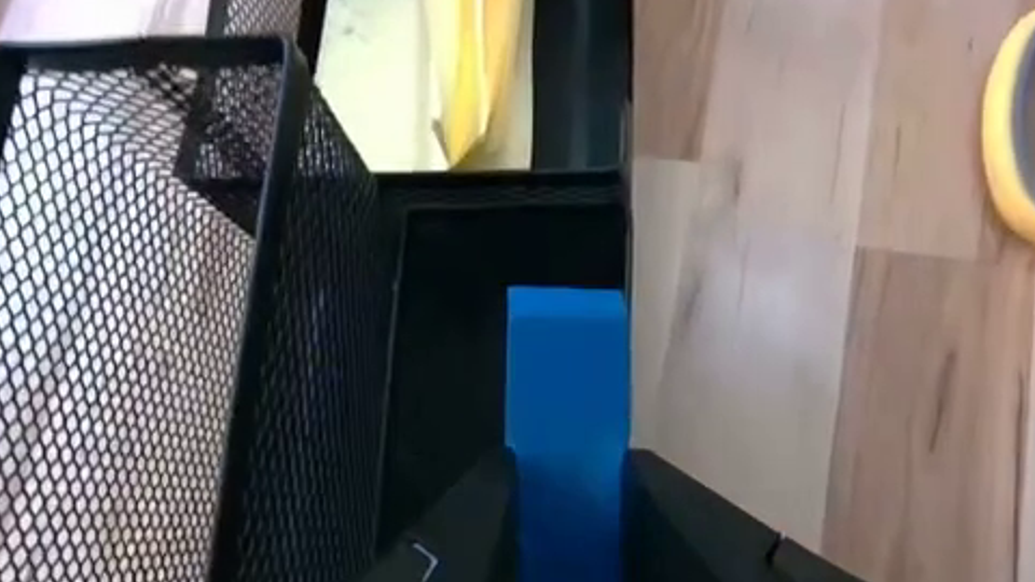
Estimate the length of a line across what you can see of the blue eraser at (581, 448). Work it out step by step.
Real size ~ 1.5 cm
Edge pixels: (512, 448), (624, 448)
Size in the image = 624 - 512 = 112 px
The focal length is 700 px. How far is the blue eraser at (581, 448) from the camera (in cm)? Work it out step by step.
Depth = focal length * real size / size in the image = 700 * 1.5 / 112 = 9.4 cm
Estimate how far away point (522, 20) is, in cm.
19.1
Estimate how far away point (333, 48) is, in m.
0.23
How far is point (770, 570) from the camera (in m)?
0.07
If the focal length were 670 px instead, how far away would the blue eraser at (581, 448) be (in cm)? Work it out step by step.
Depth = focal length * real size / size in the image = 670 * 1.5 / 112 = 9.0 cm
